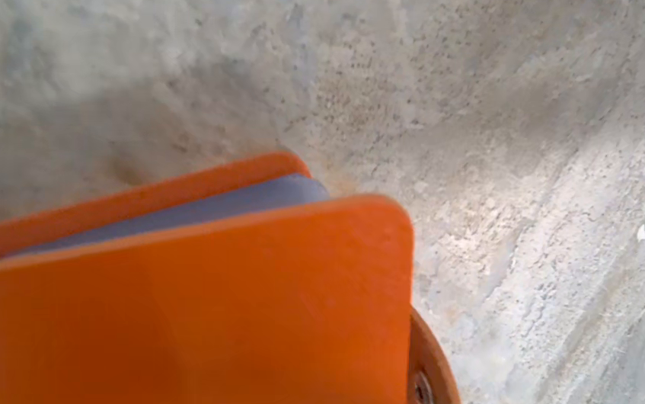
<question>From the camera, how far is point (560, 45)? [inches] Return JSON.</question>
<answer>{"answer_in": 5.6}</answer>
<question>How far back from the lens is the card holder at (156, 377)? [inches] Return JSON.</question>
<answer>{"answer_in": 3.1}</answer>
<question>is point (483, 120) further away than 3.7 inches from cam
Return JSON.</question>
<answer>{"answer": true}</answer>
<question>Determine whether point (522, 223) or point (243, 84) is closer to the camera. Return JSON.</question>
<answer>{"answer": "point (243, 84)"}</answer>
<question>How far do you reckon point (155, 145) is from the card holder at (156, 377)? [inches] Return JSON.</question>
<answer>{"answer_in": 1.5}</answer>
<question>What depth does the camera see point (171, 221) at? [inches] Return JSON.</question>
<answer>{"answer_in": 3.5}</answer>
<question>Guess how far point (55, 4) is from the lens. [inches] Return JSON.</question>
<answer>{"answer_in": 3.3}</answer>
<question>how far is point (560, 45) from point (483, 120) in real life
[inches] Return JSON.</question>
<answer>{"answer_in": 1.3}</answer>
